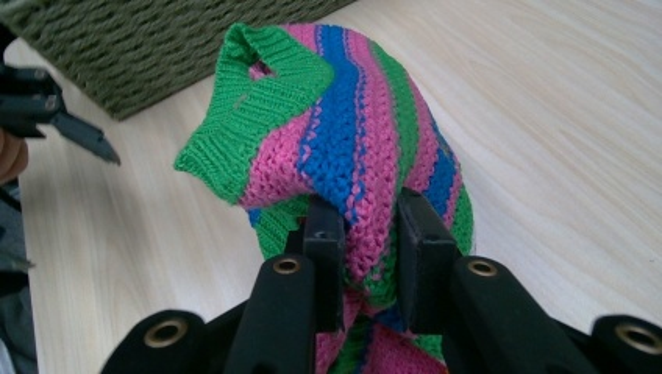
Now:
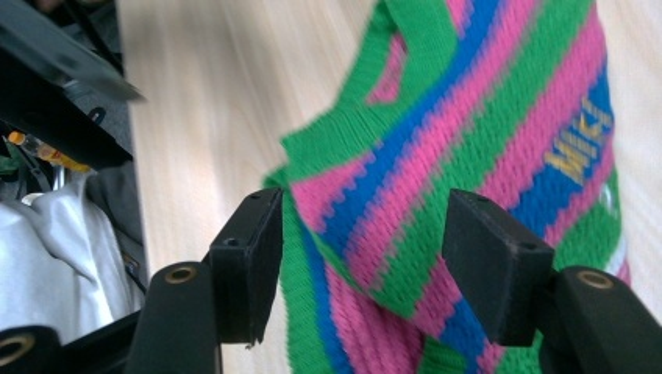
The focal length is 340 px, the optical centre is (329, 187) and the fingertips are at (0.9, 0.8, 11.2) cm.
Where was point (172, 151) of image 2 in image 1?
[61, 279]
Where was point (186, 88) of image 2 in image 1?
[74, 231]
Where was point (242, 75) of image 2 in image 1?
[116, 218]
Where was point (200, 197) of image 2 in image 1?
[83, 312]
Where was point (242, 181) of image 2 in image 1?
[115, 294]
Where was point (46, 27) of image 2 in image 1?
out of view
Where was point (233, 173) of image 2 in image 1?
[109, 290]
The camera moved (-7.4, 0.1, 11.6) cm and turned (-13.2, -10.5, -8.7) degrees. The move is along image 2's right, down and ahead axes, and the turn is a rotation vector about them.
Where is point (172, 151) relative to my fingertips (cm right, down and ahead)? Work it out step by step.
In image 1: (61, 279)
Lens distortion: small, but the parallax is too slight for a reliable depth
Depth by eye ~ 20.3 cm
Right of the camera = (x - centre x) * depth / focal length = (172 - 329) * 20.3 / 340 = -9.4 cm
Down from the camera = (y - centre y) * depth / focal length = (151 - 187) * 20.3 / 340 = -2.1 cm
Offset = (right, down, depth) - fingertips = (-9.4, -2.1, 20.3) - (0.9, 0.8, 11.2) = (-10.3, -2.9, 9.1) cm
Is that point where the fingertips would close? no
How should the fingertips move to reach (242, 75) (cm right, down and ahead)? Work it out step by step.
In image 1: (116, 218)
Lens distortion: small
Without the rotation = (116, 218) rotated by (13.2, 10.5, 8.7) degrees = (196, 114)
Shift in x = 196 - 242 = -46 px
Pixels from centre = 196 - 329 = -133 px
Depth = (focal length * move right - pixels from centre * move ahead) / shift = (340 * (-7.4) - (-133) * 11.6) / (-46) = (-2516 - (-1542.8)) / (-46) = -973.2 / (-46) = 21.2 cm
Right of the camera = (x - centre x) * depth / focal length = (242 - 329) * 21.2 / 340 = -5.4 cm
Down from the camera = (y - centre y) * depth / focal length = (75 - 187) * 21.2 / 340 = -7.0 cm
Offset = (right, down, depth) - fingertips = (-5.4, -7.0, 21.2) - (0.9, 0.8, 11.2) = (-6.3, -7.8, 10.0) cm
Is that point where the fingertips would close? no
